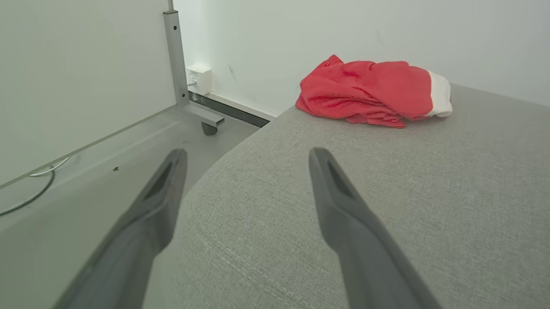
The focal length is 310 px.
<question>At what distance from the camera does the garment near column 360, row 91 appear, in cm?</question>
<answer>It's about 37.8 centimetres away.</answer>
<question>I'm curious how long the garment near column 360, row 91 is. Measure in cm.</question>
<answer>Best guess, 19.0 centimetres.</answer>
